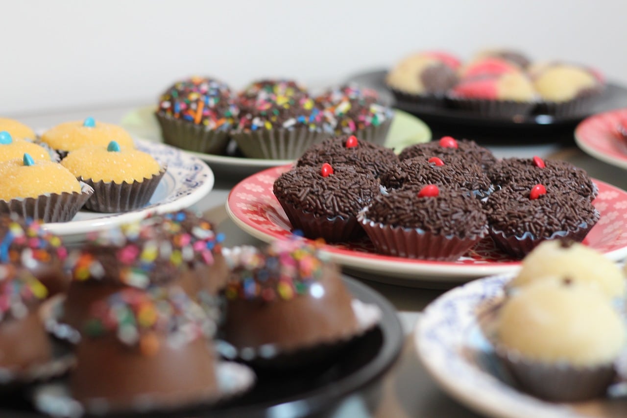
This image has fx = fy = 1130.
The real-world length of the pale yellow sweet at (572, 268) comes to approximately 30mm.
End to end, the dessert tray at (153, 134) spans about 151mm.
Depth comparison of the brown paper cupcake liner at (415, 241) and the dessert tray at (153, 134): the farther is the dessert tray.
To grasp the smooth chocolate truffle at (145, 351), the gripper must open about 34mm.
